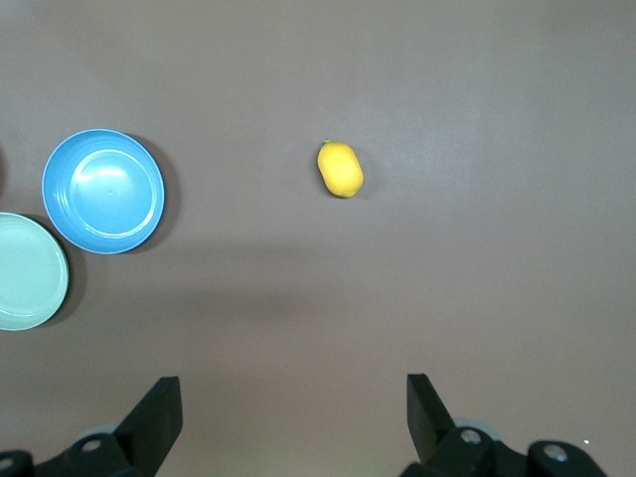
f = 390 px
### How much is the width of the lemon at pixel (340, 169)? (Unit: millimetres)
61 millimetres

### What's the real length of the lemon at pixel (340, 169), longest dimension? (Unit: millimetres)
93 millimetres

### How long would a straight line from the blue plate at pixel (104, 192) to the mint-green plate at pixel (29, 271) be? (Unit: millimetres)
196 millimetres

